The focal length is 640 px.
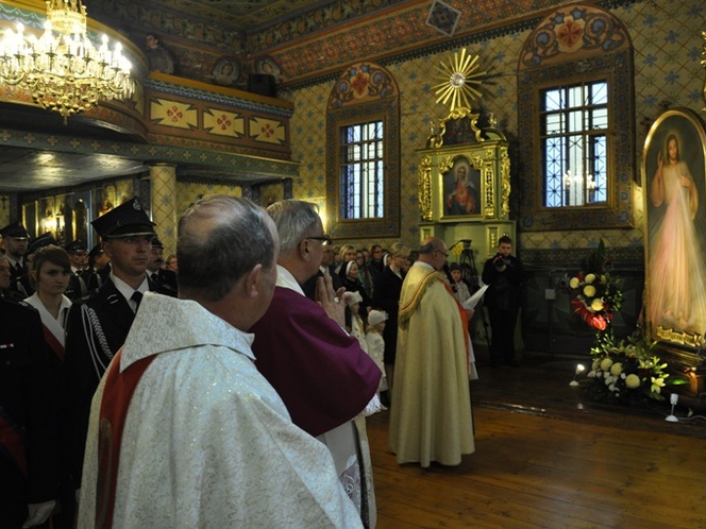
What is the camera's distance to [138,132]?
408 inches

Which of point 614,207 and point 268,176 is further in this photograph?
point 268,176

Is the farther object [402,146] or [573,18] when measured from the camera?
[402,146]

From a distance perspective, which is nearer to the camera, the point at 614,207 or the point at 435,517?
the point at 435,517

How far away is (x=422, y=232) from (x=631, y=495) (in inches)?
287

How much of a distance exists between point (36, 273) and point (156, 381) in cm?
249

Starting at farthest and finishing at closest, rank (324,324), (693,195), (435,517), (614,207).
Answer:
1. (614,207)
2. (693,195)
3. (435,517)
4. (324,324)

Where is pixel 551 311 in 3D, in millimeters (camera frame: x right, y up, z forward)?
(3040, -725, 9726)

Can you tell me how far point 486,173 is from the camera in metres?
10.2

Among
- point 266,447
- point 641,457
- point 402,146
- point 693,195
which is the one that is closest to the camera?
point 266,447

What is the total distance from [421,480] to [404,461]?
331mm

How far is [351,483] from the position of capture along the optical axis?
7.26ft

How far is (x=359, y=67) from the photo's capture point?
12531 mm

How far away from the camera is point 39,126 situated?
993 centimetres

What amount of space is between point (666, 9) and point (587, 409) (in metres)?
5.87

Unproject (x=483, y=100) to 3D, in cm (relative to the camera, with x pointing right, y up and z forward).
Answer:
(219, 276, 1066)

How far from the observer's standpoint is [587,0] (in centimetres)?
945

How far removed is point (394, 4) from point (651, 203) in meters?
6.76

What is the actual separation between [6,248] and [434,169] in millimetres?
6835

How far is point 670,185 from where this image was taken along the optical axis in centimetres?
670

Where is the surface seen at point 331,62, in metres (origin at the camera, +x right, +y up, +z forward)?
(-0.45, 4.15, 13.05)

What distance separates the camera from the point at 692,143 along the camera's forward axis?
6280 mm

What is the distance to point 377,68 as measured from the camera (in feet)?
40.0
